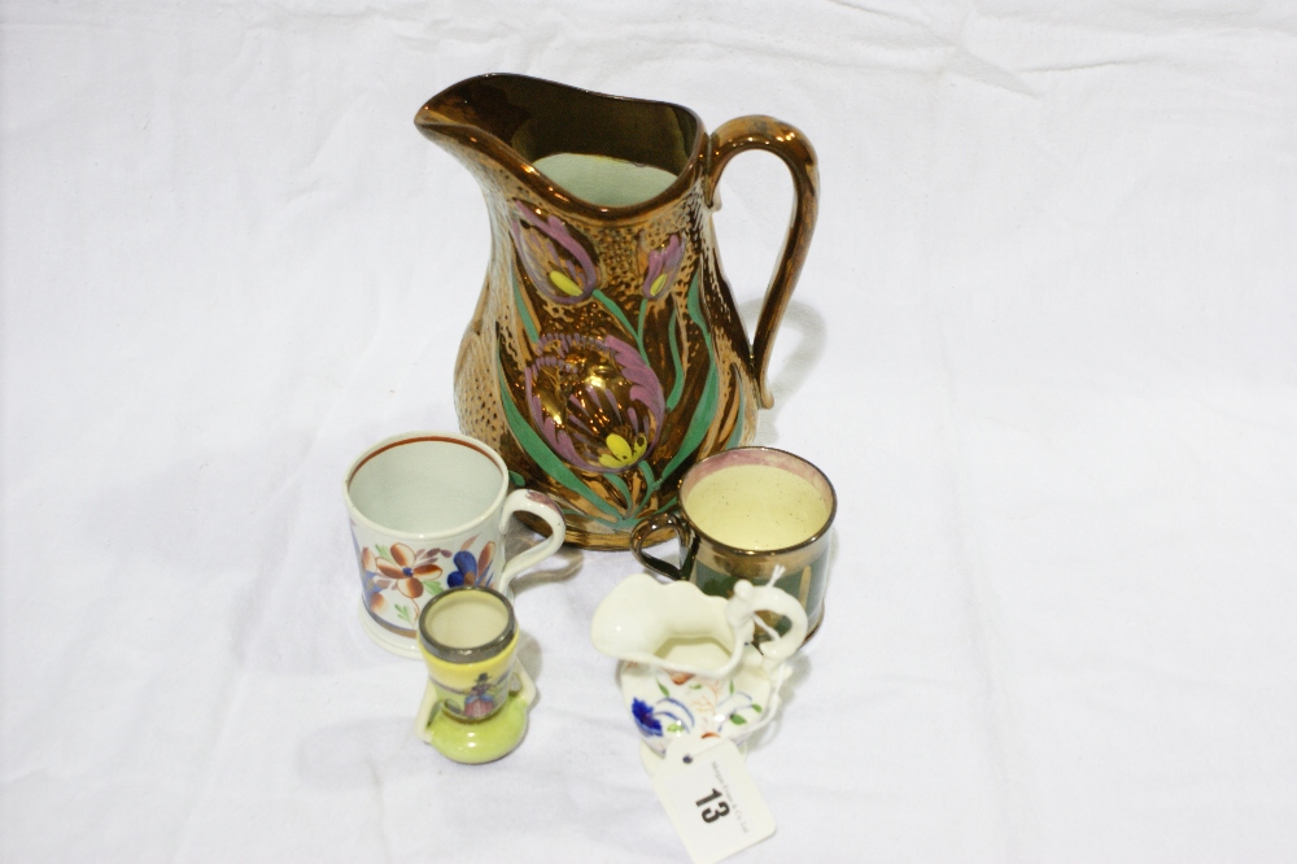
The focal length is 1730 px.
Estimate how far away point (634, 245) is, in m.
0.680
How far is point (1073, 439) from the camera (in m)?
0.875
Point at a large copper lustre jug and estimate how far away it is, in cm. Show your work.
Pixel: (610, 292)
Endpoints: (590, 94), (625, 545)
Apparent span = √((625 - 590)² + (545 - 94)²) = 452 px
Actual span ≈ 18.8 cm
Distance = focal length × actual span / apparent span = 1730 × 18.8 / 452 = 72.0 cm
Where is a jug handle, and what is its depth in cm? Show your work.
Pixel: (798, 226)
Endpoints: (767, 117), (772, 405)
Apparent span = √((772 - 767)² + (405 - 117)²) = 288 px
Actual span ≈ 11.8 cm
Distance = focal length × actual span / apparent span = 1730 × 11.8 / 288 = 70.9 cm
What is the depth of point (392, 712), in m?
0.708
